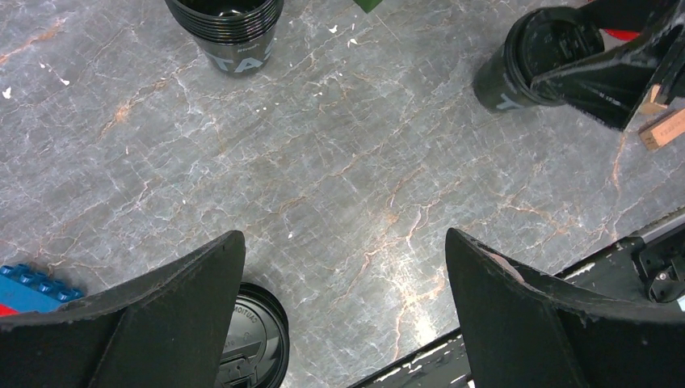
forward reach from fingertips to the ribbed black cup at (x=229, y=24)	0.172 metres
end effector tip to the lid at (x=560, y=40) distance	0.295 metres
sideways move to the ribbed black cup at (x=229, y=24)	0.082 metres to the left
